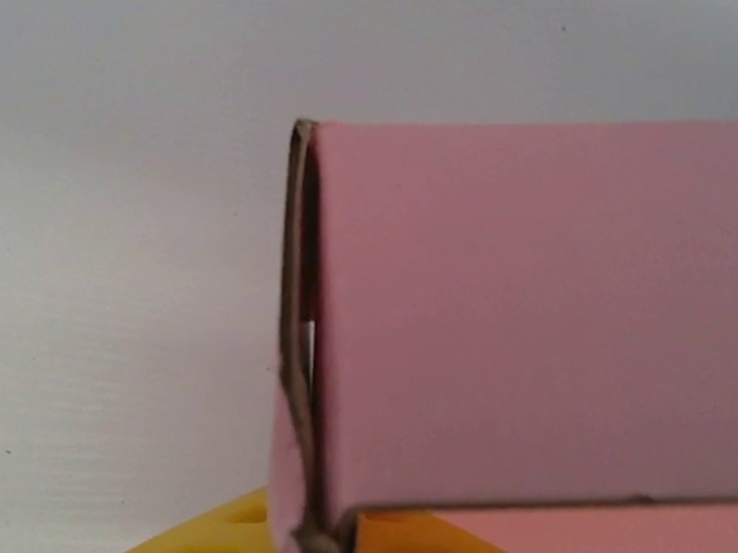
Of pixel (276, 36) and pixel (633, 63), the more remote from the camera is pixel (633, 63).
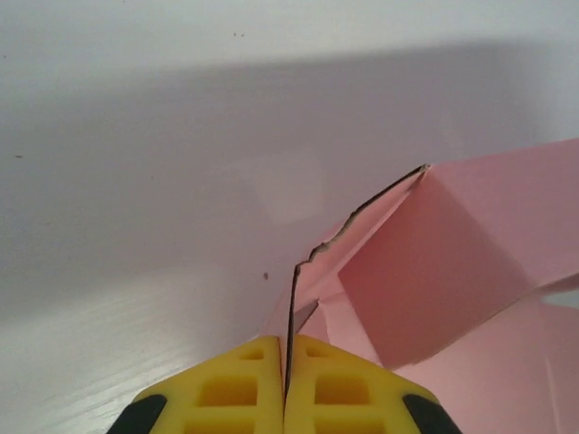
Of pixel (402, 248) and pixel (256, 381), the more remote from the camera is pixel (402, 248).
